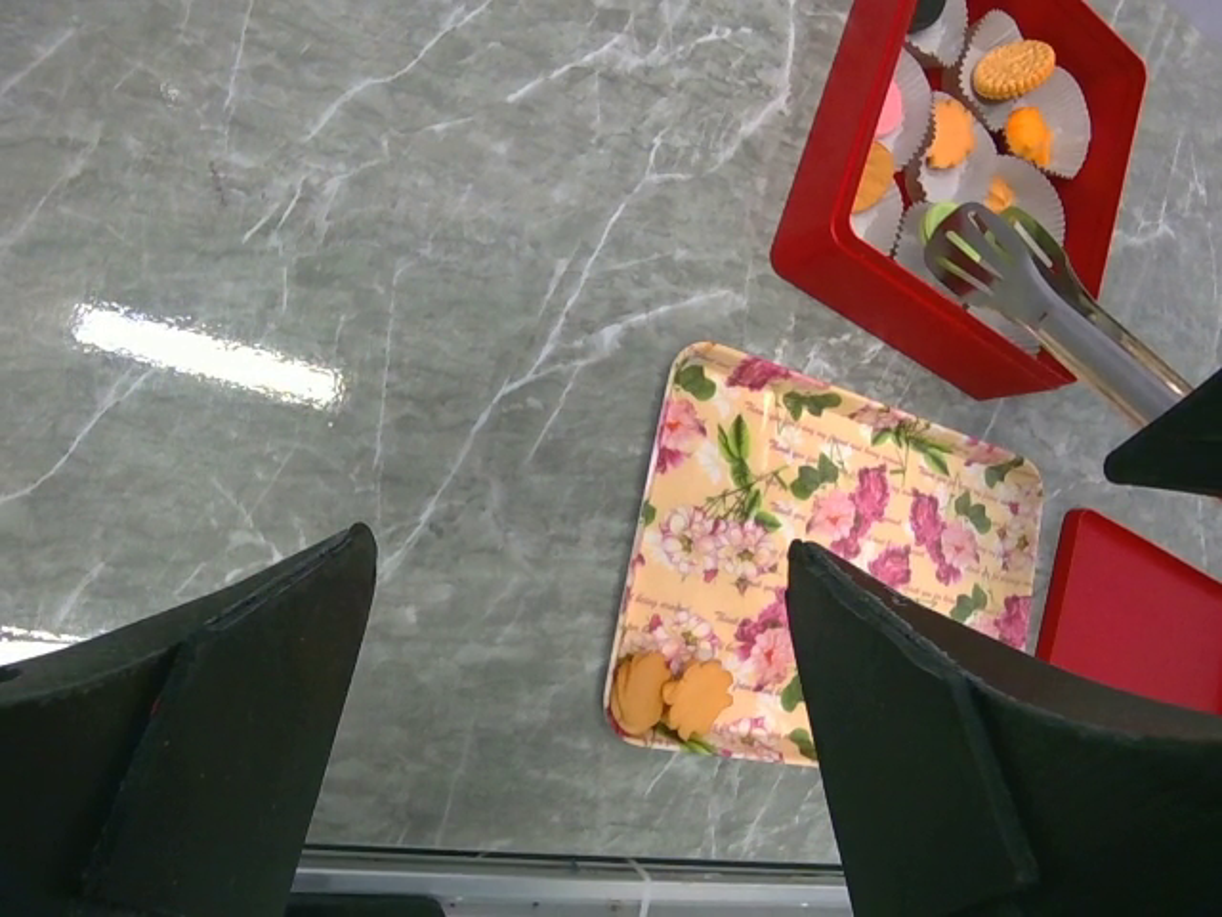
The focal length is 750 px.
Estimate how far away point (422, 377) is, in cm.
35.5
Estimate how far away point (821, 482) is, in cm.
44.2
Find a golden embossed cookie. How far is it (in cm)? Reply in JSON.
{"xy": [881, 163], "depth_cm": 44.1}
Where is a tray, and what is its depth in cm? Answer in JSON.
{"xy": [774, 457], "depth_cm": 43.0}
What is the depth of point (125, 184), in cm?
30.9
